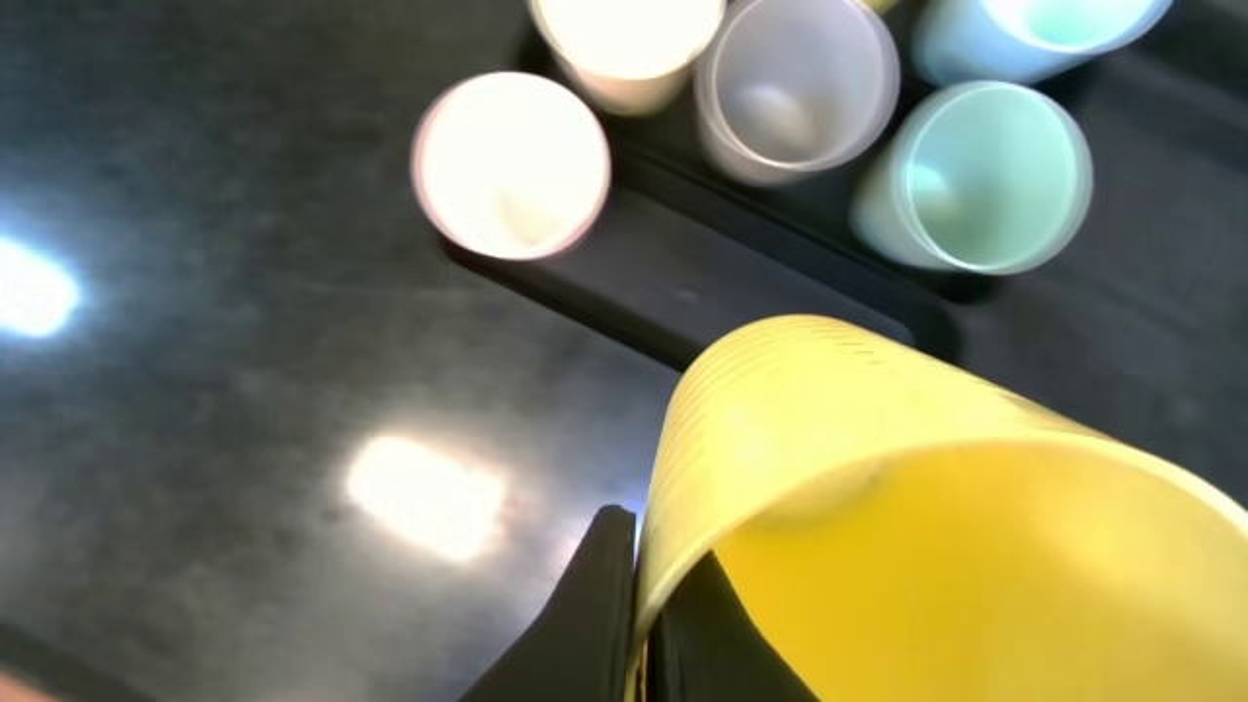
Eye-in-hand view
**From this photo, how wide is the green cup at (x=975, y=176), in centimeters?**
Maybe 8.5 cm.

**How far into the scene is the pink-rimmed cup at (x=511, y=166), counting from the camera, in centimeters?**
I'd estimate 29.1 cm.

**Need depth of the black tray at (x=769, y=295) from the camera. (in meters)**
Estimated at 0.351 m.

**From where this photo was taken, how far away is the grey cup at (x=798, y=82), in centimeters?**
Close to 30.7 cm.

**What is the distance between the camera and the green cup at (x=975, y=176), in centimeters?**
The green cup at (x=975, y=176) sits about 30.2 cm away.

